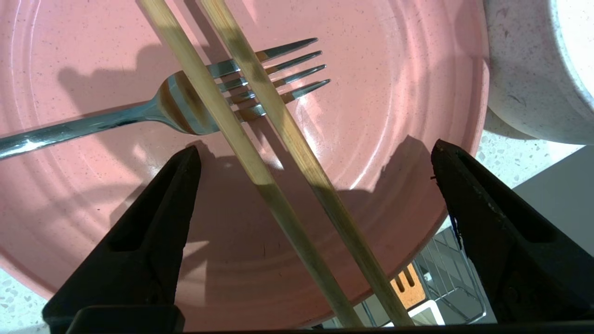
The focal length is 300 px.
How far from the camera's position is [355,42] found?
0.450 ft

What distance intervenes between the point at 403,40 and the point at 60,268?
6.89 inches

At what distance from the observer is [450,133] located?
131 millimetres

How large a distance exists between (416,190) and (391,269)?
36 millimetres

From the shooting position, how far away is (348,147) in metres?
0.139

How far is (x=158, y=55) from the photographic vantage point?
118mm

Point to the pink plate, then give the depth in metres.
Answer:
(395, 93), 0.139 metres

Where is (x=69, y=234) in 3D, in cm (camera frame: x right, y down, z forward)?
(-9.2, 2.6, 12.1)

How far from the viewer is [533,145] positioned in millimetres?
163

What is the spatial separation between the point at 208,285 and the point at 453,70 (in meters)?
0.142

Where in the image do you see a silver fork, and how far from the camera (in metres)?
[92, 123], 0.118 metres

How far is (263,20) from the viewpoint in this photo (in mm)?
129

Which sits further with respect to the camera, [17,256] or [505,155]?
[505,155]

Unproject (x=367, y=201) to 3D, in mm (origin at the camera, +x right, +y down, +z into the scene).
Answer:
(32, 14, 137)

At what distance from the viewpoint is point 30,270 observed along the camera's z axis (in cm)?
11.5

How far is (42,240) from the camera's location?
12.0 centimetres

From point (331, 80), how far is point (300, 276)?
89mm
